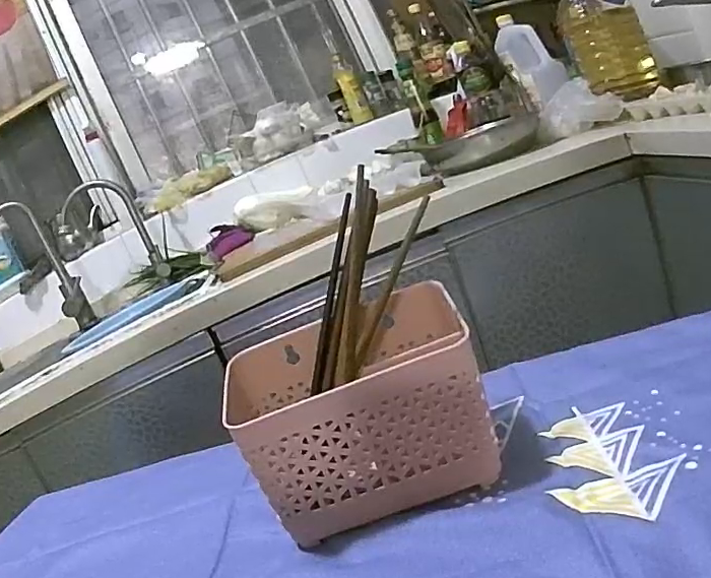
For this image, is the camera closer to pixel 526,325 or not, when compared with pixel 58,228? -> yes
For this image, is the camera closer to pixel 457,79 or not, when compared with pixel 214,37? -> yes
For this image, is the camera closer to pixel 489,72 or not, when compared with pixel 125,425? -> no
